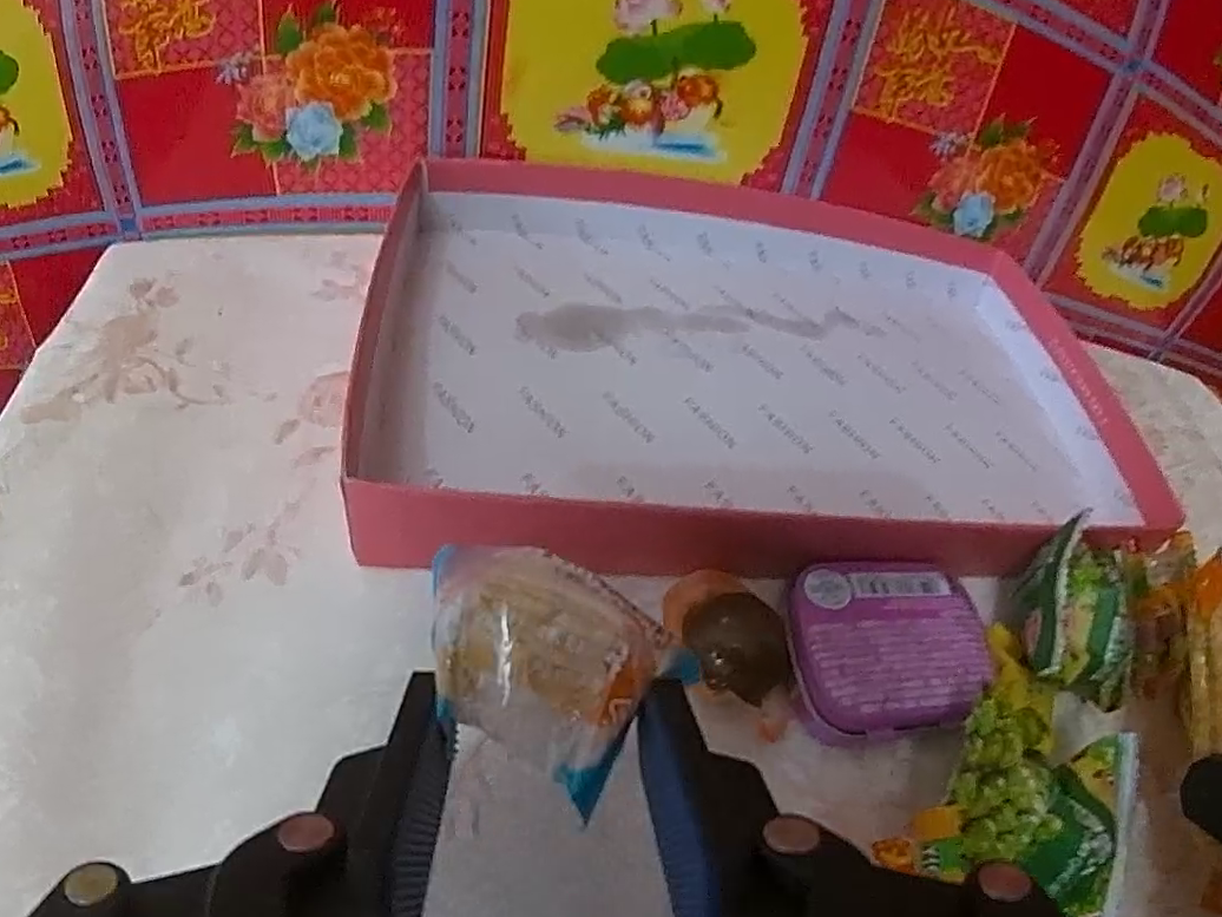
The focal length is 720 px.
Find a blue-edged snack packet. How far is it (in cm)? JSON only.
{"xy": [545, 660], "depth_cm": 12.0}
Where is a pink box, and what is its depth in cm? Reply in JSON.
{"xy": [624, 372], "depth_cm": 23.5}
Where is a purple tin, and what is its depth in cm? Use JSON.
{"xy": [886, 639], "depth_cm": 16.0}
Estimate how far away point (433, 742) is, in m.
0.103
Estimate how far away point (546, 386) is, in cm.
22.6
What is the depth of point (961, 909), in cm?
6.2
